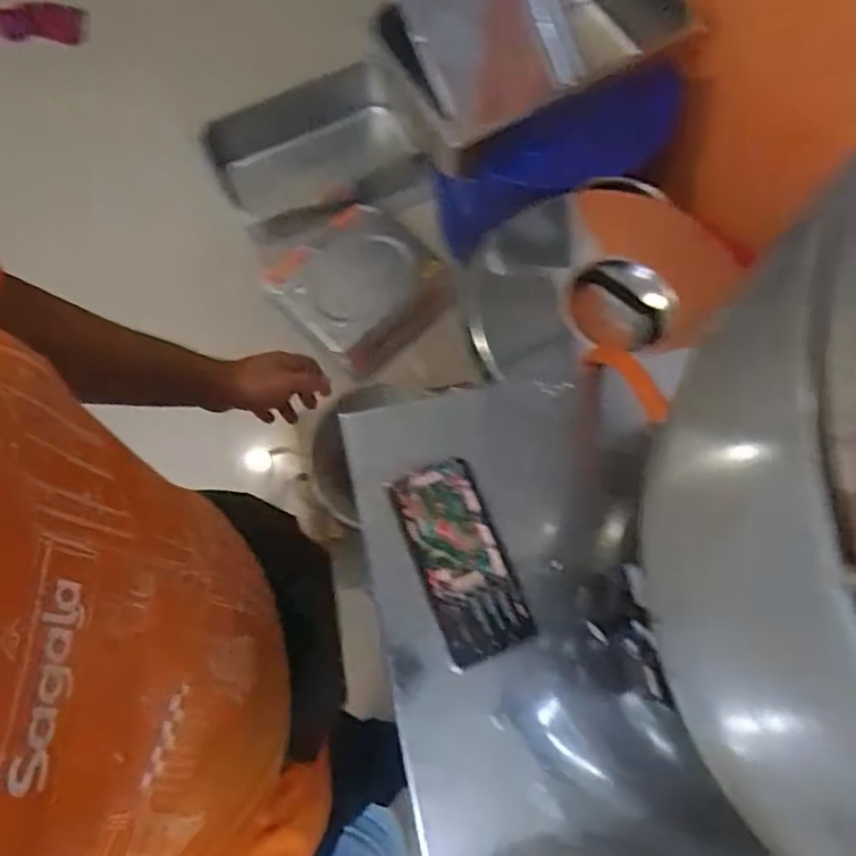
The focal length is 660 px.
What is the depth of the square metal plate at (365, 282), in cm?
149.9
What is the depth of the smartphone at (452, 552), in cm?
54.9
